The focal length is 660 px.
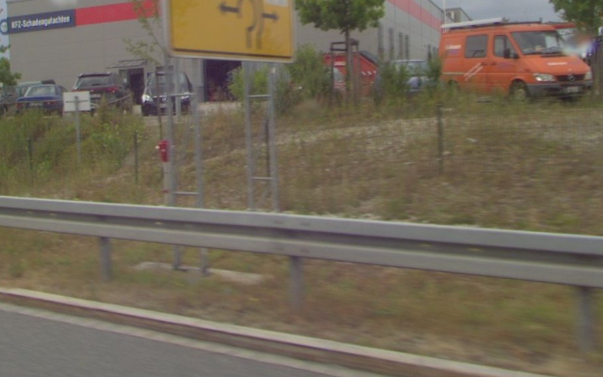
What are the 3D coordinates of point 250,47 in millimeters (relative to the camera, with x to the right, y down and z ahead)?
(-593, -1551, 7385)

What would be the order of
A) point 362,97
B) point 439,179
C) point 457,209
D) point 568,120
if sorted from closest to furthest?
point 457,209 < point 439,179 < point 568,120 < point 362,97

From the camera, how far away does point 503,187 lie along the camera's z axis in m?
9.43

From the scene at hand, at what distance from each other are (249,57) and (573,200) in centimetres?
451

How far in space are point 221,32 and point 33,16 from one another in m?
38.0

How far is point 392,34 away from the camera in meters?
37.0

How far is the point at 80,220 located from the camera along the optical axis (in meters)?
6.09

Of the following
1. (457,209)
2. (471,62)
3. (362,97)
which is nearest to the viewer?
(457,209)

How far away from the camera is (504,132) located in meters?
11.5

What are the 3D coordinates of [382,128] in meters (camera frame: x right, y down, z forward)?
(1.62, -1.20, 13.55)

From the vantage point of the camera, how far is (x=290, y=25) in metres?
8.27

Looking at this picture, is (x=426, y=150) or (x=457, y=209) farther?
(x=426, y=150)

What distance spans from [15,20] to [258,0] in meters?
38.3

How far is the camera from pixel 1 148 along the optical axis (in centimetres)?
2068

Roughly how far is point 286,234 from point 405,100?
35.1 feet

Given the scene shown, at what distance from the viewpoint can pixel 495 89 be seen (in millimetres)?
19321

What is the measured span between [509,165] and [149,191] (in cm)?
682

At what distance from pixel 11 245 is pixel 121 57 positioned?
32.9m

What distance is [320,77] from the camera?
1672cm

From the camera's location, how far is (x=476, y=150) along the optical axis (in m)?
11.0

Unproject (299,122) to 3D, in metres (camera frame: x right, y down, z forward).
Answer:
(-0.07, -1.50, 15.59)

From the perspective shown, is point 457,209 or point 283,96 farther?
point 283,96
